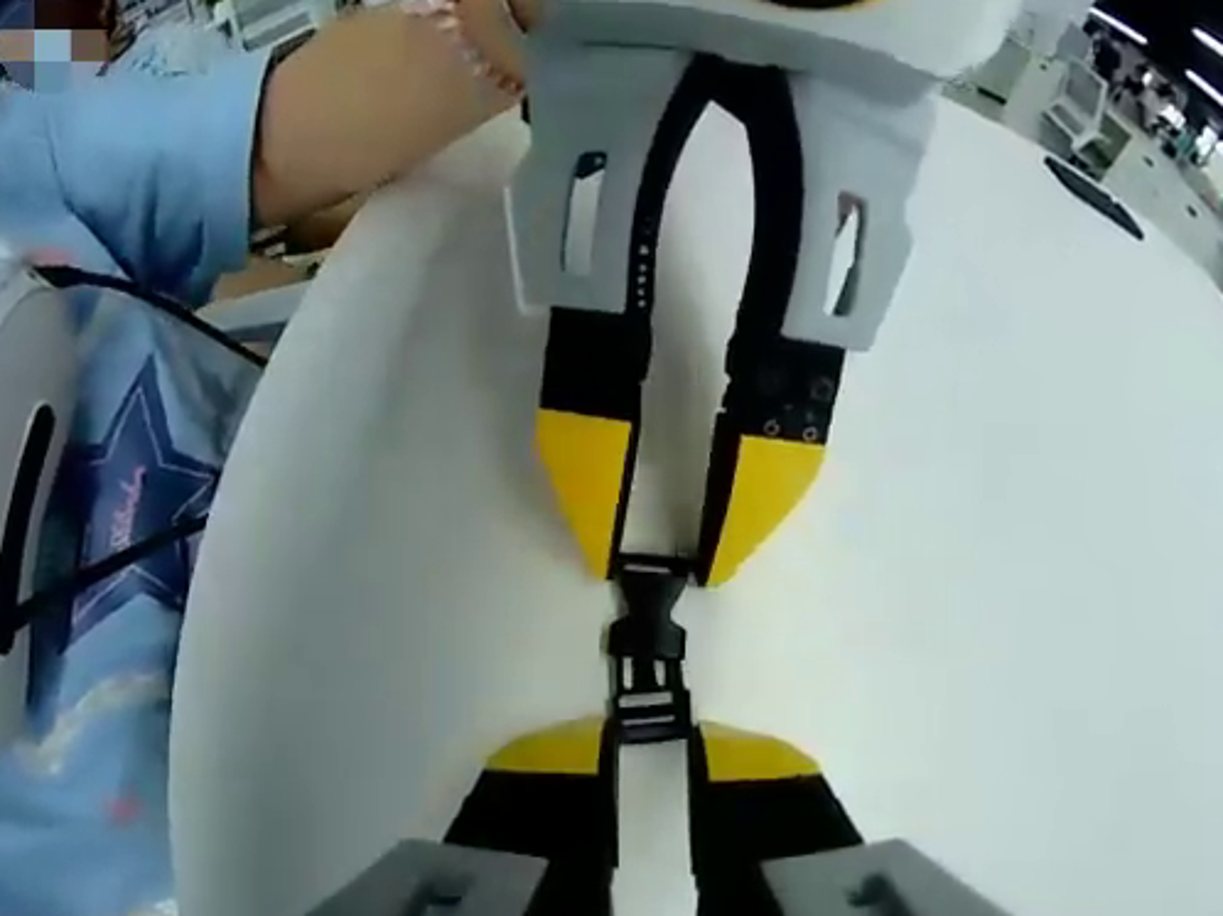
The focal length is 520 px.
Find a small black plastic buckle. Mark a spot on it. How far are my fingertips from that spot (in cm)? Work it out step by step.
Where the fingertips would meet: at (700, 712), depth ≈ 12.8 cm
Small black plastic buckle: at (649, 710), depth ≈ 12.7 cm
Ahead = object depth - fingertip depth = 12.7 - 12.8 = -0.1 cm
Right of the fingertips ≈ -1.3 cm
Down from the fingertips ≈ -0.1 cm
Distance = sqrt(ahead^2 + right^2 + down^2) = sqrt((-0.1)^2 + (-1.3)^2 + (-0.1)^2) = 1.3 cm
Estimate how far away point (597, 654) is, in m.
0.132
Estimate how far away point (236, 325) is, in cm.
34.1
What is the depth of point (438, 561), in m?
0.137
